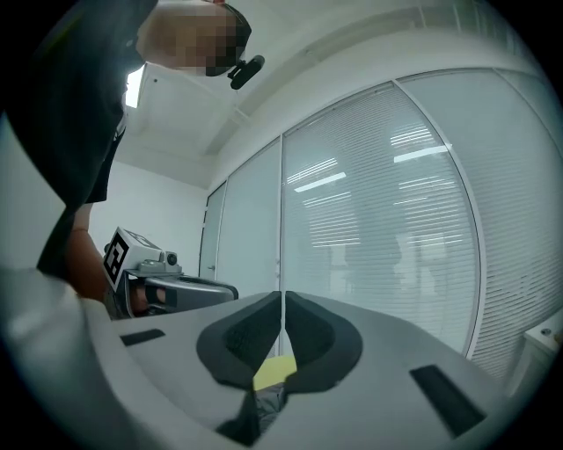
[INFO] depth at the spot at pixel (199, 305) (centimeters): 10.5
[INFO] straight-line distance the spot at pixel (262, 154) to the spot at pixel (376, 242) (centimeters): 133.3
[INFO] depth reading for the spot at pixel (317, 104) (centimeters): 94.8
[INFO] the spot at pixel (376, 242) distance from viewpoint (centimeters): 55.0
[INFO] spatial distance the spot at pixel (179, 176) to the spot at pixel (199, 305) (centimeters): 302.2
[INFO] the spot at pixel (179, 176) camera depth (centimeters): 219.3
